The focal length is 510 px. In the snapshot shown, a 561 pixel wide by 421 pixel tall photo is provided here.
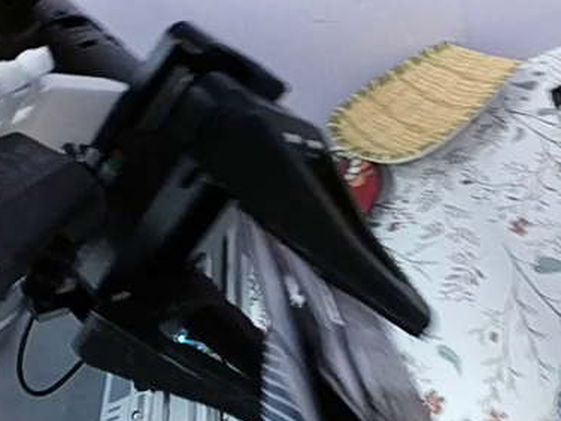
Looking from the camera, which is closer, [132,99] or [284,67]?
[132,99]

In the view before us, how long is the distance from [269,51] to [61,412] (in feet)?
1.564

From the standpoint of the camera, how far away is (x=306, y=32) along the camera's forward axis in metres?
0.580

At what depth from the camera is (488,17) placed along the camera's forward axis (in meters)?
0.570

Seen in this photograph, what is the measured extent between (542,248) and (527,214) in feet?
0.134

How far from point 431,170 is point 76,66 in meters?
0.396

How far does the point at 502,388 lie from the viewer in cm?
29.4

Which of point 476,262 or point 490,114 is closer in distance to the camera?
point 476,262

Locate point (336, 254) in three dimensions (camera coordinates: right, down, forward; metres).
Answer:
(0.014, 0.011, 0.124)

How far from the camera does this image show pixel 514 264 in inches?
14.08

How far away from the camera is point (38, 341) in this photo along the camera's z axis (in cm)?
61.7

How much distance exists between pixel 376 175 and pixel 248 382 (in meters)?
0.369

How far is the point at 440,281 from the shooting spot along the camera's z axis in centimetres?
38.3

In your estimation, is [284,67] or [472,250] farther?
[284,67]

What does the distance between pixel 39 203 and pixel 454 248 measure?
372 mm

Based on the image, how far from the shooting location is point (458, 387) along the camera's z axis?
12.27 inches

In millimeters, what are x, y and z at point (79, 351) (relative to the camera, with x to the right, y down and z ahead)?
(-59, 41, 138)

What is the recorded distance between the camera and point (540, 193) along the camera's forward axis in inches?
15.41

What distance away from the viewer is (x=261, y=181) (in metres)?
0.123

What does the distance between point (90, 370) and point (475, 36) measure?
1.986 feet

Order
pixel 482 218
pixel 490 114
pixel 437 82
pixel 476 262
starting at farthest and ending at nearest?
pixel 437 82
pixel 490 114
pixel 482 218
pixel 476 262

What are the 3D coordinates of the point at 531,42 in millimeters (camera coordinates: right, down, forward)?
(328, -224, 589)

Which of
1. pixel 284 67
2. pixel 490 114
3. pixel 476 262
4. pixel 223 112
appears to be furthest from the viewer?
pixel 284 67
